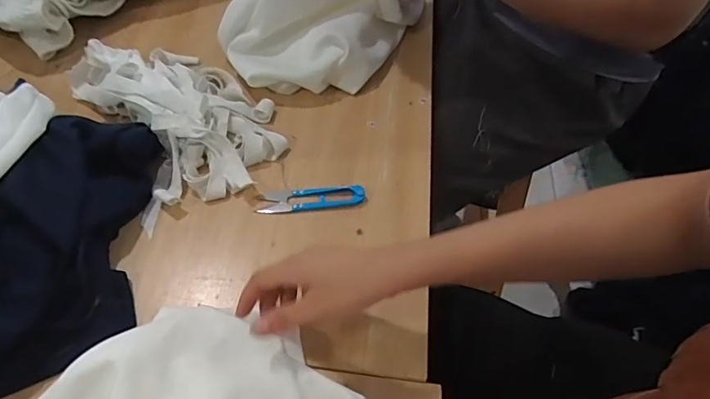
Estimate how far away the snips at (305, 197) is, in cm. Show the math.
Edges: (258, 207), (366, 196)
Actual size ≈ 11.8 cm
Size in the image = √((366 - 258)² + (207 - 196)²) = 109 px
Focal length ≈ 480 px
Depth = focal length × actual size / size in the image = 480 × 11.8 / 109 = 52.0 cm
